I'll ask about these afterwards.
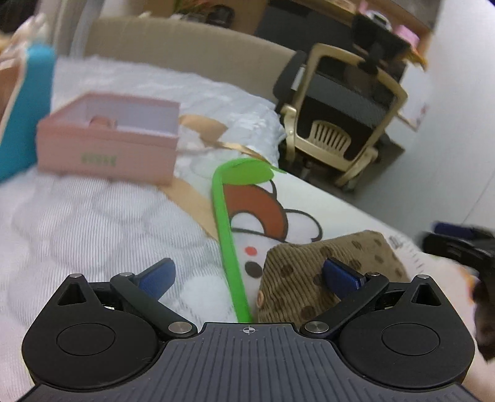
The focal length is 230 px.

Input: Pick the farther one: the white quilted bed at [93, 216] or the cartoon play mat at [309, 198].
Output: Looks like the cartoon play mat.
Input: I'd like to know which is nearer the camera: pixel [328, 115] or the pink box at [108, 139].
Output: The pink box at [108, 139] is closest.
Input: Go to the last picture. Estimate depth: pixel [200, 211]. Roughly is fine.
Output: It's roughly 28 centimetres from the lens.
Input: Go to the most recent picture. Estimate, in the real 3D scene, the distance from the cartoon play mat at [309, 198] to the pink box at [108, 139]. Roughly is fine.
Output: My estimate is 30 centimetres.
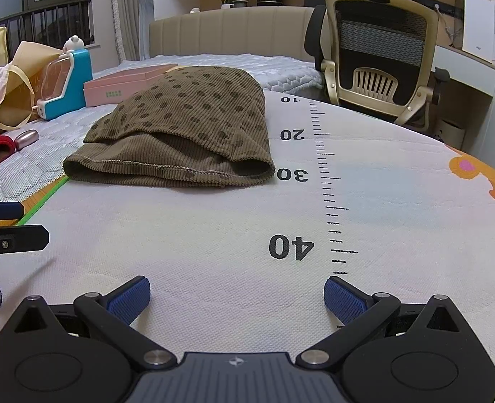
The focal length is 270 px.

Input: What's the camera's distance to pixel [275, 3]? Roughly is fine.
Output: 170 centimetres.
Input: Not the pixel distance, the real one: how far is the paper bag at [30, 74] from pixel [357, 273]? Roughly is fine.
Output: Estimated: 89 centimetres.
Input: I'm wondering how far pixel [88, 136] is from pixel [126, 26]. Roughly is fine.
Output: Roughly 301 centimetres.
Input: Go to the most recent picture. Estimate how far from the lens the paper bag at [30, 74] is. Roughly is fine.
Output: Close to 52 centimetres.
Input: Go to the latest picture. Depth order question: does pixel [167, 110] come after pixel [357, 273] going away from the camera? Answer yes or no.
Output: yes
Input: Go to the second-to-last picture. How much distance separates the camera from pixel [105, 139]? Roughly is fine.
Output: Maybe 24 centimetres.
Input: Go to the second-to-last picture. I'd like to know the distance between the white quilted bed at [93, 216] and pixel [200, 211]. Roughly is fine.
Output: They're about 13 centimetres apart.
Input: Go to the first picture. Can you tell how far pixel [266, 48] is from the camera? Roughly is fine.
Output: About 110 centimetres from the camera.
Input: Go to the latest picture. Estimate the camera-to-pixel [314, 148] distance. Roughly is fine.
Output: 29 centimetres from the camera.
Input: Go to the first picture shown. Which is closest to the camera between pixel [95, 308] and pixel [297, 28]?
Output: Pixel [95, 308] is nearer the lens.
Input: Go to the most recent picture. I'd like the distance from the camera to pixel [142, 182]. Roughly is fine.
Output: It's roughly 23 centimetres from the lens.
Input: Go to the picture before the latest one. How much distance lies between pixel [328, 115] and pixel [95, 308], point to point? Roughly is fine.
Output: The distance is about 111 centimetres.
